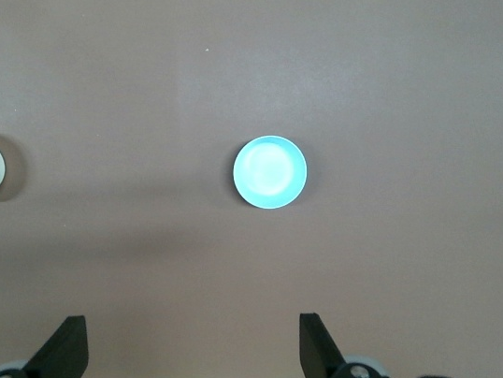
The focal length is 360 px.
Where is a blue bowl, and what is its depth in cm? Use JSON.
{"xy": [269, 166], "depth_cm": 62.9}
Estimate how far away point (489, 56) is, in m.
0.60
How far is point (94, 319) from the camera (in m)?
0.69
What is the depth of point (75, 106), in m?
0.62
